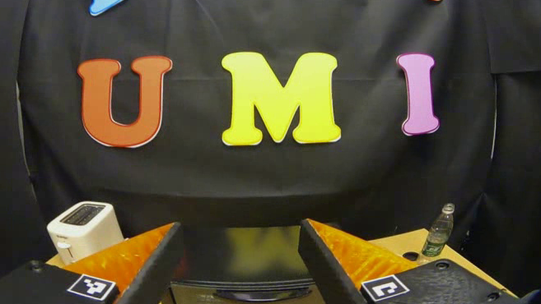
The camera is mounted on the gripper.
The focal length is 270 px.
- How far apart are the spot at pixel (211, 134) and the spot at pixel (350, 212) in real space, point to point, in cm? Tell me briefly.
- Around 48.1 cm, point to point.
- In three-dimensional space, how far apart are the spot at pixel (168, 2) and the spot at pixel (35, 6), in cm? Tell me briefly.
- ~51.0 cm
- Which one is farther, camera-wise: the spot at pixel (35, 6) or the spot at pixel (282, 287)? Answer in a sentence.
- It's the spot at pixel (35, 6).
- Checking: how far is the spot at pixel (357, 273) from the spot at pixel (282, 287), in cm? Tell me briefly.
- Around 28.4 cm.
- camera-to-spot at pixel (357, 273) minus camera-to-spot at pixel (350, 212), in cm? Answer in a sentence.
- That's about -65.9 cm.
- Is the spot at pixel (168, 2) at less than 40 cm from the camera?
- nope
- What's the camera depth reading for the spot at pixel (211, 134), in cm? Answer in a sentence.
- The spot at pixel (211, 134) sits about 67.8 cm away.
